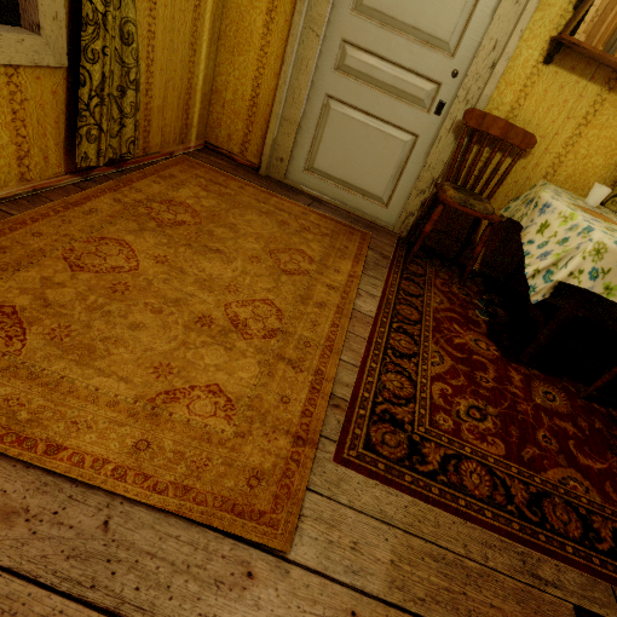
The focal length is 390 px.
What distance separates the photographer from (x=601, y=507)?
154 cm

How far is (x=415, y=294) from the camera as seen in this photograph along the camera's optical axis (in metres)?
2.62

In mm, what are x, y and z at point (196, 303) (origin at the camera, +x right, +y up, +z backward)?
(-506, 18, -1840)

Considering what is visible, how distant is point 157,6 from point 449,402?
2.81 meters

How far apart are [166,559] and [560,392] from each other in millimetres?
2233

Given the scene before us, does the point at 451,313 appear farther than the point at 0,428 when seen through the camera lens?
Yes

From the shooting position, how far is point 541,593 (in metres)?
1.17

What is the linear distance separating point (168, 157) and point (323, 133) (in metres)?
1.26

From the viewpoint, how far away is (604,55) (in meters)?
2.32

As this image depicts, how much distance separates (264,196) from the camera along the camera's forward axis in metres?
3.15

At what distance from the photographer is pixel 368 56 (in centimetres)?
301

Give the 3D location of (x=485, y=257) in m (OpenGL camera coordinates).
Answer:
(1.59, 0.45, -3.36)

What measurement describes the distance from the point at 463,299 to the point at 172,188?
7.19 feet

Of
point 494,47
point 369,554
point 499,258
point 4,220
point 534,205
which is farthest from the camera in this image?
point 499,258

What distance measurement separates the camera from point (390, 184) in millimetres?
3377

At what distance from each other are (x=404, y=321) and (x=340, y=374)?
0.72 m

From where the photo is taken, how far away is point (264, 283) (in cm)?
214

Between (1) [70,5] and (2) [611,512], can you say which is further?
(1) [70,5]

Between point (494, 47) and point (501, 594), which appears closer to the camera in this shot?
point (501, 594)

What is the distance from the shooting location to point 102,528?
1.01 meters

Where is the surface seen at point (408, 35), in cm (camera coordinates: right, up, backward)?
(74, 196, -288)

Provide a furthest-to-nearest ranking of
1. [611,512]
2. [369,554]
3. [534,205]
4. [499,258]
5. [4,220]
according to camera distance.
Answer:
[499,258] > [534,205] > [4,220] > [611,512] > [369,554]

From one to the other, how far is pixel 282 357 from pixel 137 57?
1901mm
